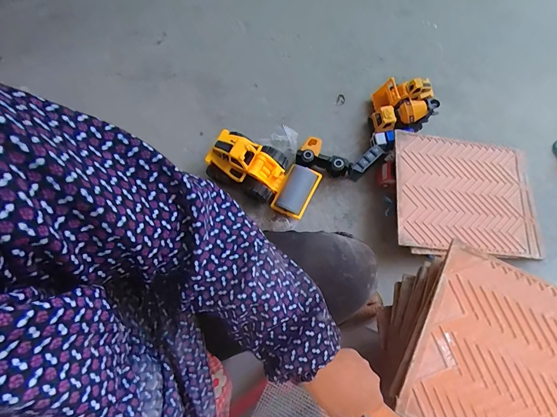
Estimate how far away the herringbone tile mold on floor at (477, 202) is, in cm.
74.1
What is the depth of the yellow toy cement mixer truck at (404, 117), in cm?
78.4
